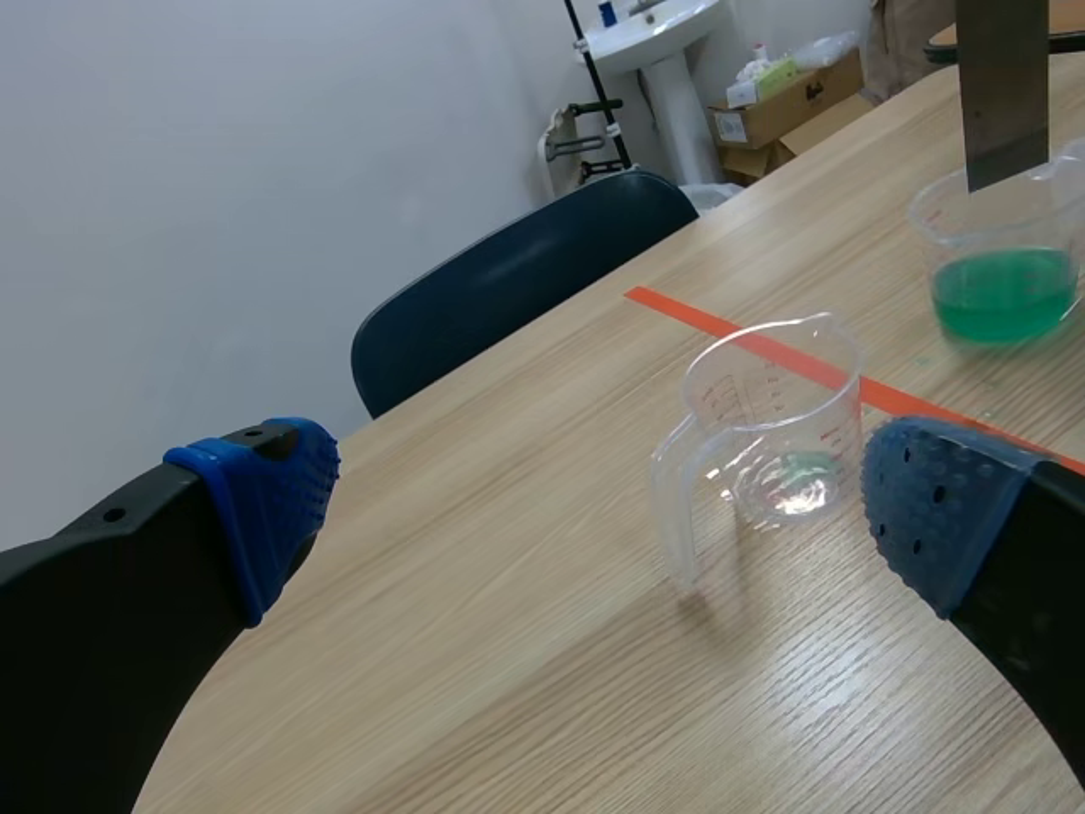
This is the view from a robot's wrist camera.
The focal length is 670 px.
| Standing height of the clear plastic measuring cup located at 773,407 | 3 inches. |
